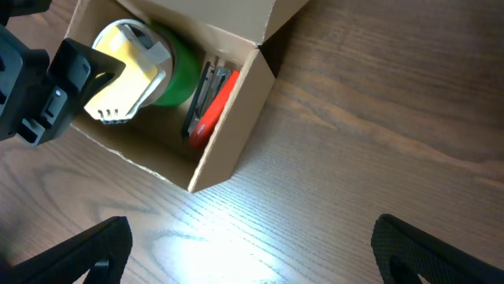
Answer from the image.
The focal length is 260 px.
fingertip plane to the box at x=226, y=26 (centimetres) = 16
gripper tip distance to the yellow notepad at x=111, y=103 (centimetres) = 19
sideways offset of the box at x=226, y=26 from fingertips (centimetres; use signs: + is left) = +2
